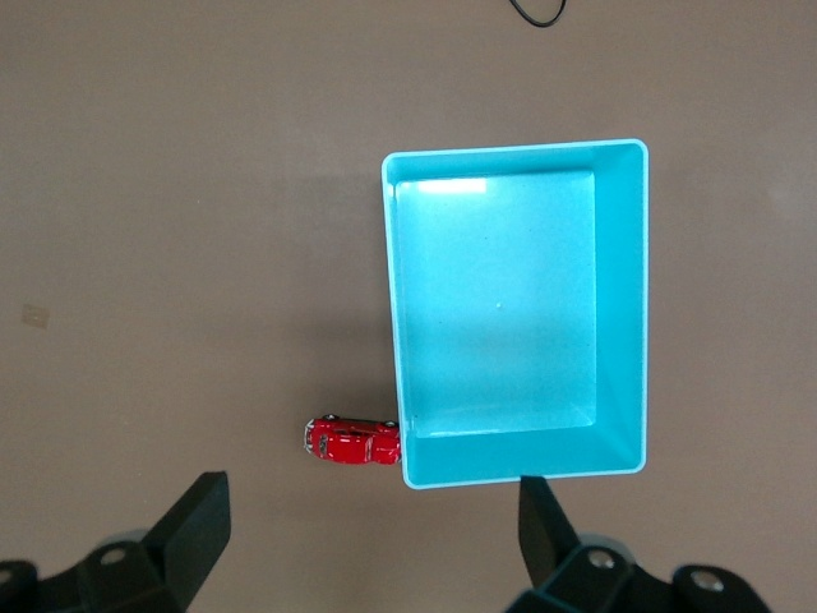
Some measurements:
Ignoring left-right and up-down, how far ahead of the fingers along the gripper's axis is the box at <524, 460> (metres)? About 0.338 metres, forward only.
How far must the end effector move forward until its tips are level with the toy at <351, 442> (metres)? About 0.366 metres along the axis.
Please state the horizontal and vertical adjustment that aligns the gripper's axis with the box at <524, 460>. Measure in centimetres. Move the gripper 13.2 centimetres right and 14.0 centimetres down.
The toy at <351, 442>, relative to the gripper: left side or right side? The answer is left.
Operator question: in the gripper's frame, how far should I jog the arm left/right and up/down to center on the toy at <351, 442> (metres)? The sideways and vertical offset from the gripper's axis to the toy at <351, 442> is 0.052 metres left and 0.130 metres down.
